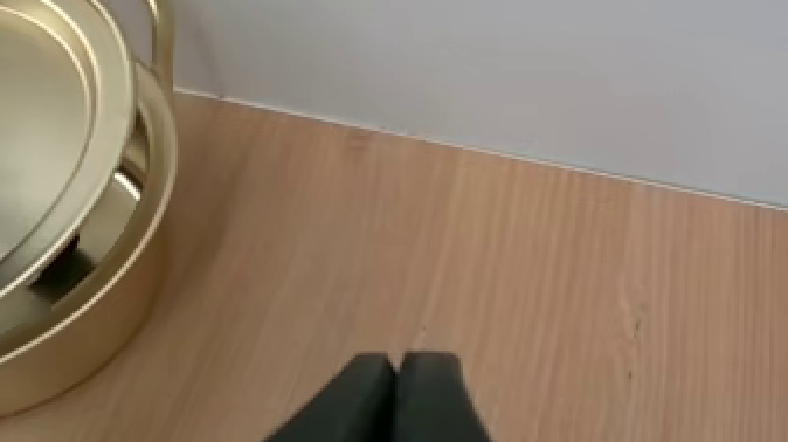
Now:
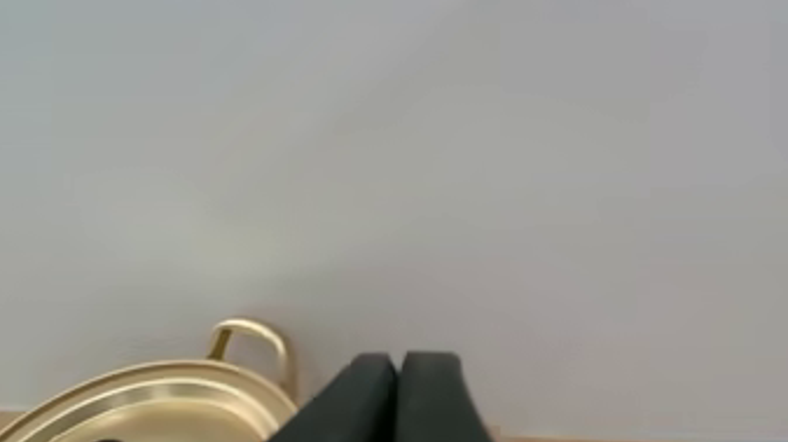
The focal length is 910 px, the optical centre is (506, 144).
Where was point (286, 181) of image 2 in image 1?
out of view
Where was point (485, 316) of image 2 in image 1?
[411, 3]
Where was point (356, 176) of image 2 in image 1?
out of view
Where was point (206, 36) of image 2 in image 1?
out of view
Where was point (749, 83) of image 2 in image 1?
out of view
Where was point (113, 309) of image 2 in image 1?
out of view
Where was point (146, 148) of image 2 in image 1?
out of view
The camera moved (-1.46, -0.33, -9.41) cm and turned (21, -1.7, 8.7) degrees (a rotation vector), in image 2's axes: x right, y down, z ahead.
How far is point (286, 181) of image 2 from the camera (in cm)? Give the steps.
Match in image 1: out of view, so can't triangulate
Depth ~ 42.7 cm
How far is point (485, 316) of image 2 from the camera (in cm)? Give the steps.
Match in image 1: (411, 3)
Lens distortion: small
With the camera's turn undone = (411, 3) rotated by (-21, 1.7, -8.7) degrees = (443, 354)
Parallax in x = 443 - 485 = -42 px
Pixels from centre = 443 - 506 = -63 px
Depth = (focal length * move right - pixels from centre * move ahead) / parallax = (910 * (-1.46) - (-63) * (-9.41)) / (-42) = (-1328.6 - 592.83) / (-42) = -1921.43 / (-42) = 45.7 cm
